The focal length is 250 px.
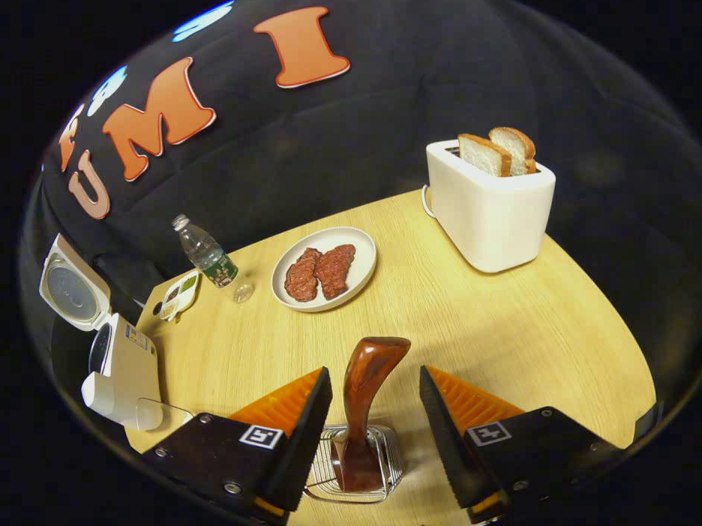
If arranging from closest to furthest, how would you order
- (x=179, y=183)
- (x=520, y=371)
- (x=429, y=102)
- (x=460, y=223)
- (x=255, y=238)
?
(x=520, y=371)
(x=460, y=223)
(x=429, y=102)
(x=179, y=183)
(x=255, y=238)

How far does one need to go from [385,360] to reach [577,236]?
0.818 meters

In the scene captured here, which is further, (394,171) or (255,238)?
(255,238)

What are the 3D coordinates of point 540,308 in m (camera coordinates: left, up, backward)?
(-0.240, -0.066, -0.233)

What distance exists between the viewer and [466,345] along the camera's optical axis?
0.243 metres

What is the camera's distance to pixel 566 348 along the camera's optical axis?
0.179m

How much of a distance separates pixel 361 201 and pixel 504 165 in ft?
1.384

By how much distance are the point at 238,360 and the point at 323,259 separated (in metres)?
0.253

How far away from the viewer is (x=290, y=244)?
54.5cm

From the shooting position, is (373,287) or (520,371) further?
(373,287)

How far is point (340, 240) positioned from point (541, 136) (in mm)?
658

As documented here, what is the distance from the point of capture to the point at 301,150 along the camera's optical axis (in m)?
0.484

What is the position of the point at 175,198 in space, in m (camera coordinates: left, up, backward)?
(0.488, 0.199, -0.513)

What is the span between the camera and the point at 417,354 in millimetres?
260

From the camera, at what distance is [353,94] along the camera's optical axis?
15.52 inches

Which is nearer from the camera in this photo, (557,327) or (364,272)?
(557,327)

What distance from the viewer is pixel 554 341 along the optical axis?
0.636ft

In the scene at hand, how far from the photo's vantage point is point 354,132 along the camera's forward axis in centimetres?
46.3

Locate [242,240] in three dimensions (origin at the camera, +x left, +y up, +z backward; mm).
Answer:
(316, 75, -649)

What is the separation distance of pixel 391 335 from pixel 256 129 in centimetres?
53.1

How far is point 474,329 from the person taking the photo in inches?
10.04

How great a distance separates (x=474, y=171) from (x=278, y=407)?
0.294 metres

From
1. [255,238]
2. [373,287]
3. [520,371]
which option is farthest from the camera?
[255,238]
